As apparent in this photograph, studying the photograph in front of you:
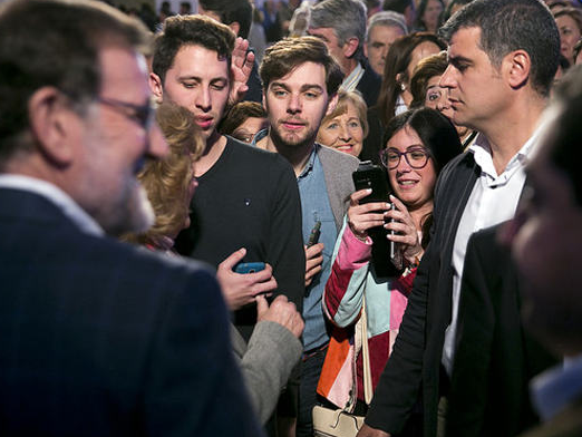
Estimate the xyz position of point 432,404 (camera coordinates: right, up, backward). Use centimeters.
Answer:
(43, -57, -230)

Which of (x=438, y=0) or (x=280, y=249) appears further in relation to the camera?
(x=438, y=0)

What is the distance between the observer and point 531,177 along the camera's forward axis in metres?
0.98

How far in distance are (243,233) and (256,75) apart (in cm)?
281

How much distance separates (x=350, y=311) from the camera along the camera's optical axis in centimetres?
277

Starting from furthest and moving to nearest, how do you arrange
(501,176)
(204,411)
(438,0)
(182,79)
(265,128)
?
(438,0) → (265,128) → (182,79) → (501,176) → (204,411)

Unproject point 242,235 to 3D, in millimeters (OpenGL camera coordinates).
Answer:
(-160, -57, -2445)

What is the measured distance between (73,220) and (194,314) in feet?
0.73

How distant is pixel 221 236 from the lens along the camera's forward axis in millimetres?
2444

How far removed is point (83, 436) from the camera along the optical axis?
3.21 feet

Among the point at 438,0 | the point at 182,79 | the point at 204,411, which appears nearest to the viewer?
the point at 204,411

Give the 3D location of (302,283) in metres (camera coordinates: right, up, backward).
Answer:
(0.04, -0.22, -2.53)

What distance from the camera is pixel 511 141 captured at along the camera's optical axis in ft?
7.61

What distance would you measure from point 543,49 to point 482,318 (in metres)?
0.99

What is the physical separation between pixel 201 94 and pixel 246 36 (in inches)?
102

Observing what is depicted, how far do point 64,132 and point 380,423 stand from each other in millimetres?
1690

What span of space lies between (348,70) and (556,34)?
9.63 feet

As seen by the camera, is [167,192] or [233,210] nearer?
[167,192]

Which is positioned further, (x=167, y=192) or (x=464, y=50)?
(x=464, y=50)

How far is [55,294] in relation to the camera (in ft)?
3.23

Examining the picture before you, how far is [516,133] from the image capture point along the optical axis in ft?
7.63

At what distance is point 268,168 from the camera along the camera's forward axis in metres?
2.55

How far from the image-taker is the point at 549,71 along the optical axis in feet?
7.87
